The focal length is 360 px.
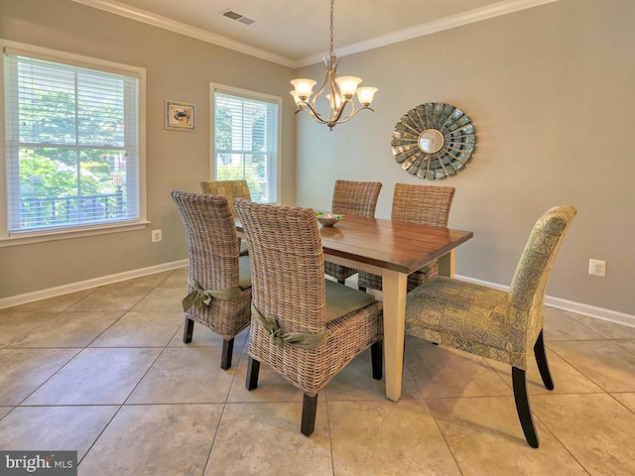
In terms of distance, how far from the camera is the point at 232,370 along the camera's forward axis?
2.07 m

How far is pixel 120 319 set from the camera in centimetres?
267

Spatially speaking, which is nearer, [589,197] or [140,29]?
[589,197]

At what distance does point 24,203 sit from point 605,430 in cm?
396

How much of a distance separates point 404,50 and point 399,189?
68.4 inches

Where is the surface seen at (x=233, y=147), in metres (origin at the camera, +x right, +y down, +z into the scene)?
(-1.00, -1.08, 4.31)

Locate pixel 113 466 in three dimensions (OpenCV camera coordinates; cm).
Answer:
(-78, 87, 139)

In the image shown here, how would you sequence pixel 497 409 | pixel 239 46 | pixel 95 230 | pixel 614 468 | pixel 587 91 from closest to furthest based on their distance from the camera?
pixel 614 468 < pixel 497 409 < pixel 587 91 < pixel 95 230 < pixel 239 46

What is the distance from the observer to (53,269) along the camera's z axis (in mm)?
3080

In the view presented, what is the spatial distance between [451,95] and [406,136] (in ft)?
1.83

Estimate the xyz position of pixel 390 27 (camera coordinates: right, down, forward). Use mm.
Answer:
(713, -2063, 3555)

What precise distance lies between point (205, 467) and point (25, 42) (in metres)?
3.24

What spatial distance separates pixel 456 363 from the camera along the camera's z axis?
2172 mm

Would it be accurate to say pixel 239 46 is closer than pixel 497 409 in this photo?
No

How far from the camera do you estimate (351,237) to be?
6.91 ft

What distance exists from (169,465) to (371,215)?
231cm

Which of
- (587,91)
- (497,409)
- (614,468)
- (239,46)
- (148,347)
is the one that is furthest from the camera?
(239,46)

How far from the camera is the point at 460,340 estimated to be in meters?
1.63

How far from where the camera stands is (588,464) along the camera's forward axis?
56.3 inches

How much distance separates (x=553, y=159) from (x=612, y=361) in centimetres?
156

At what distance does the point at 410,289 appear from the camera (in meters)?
2.55

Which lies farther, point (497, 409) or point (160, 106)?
point (160, 106)

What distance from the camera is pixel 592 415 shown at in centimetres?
172
